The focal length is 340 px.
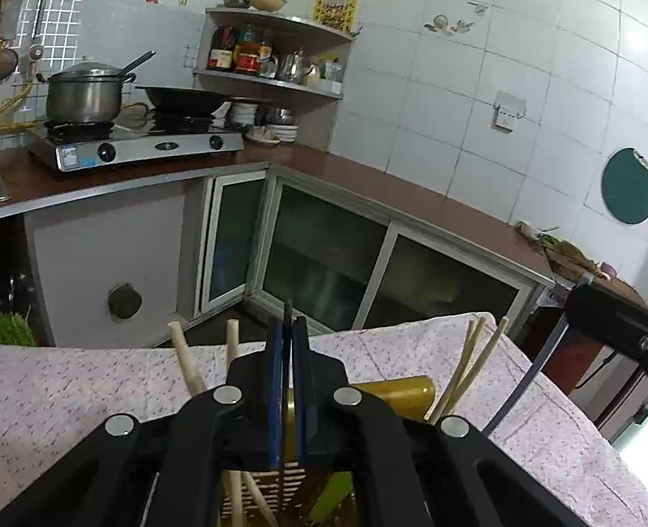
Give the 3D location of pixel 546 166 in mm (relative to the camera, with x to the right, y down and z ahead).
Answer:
(1019, -415, 1278)

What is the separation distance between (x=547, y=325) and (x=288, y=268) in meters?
1.141

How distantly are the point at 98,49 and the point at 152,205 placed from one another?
71.6cm

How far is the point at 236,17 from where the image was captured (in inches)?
50.22

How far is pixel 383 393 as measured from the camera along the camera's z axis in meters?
0.180

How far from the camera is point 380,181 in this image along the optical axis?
1.431m

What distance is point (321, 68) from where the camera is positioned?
1.518 m

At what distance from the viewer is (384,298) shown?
4.079 ft

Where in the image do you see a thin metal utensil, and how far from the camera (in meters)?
(288,344), 0.110 meters

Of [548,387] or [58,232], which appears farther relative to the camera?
[58,232]

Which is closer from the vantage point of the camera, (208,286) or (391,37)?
(208,286)

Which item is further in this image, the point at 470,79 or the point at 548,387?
the point at 470,79

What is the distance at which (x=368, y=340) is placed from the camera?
475mm

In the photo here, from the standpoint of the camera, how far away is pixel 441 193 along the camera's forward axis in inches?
61.66

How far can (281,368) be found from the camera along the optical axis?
95 mm

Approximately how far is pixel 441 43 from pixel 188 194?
1324 mm

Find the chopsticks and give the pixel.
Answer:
(188,363)

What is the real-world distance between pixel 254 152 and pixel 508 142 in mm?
1138

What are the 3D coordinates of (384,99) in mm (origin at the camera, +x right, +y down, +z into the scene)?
(314, -800, 1544)

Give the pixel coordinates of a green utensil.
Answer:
(330, 494)

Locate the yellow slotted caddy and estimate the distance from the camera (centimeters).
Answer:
[390, 390], 18.3 centimeters
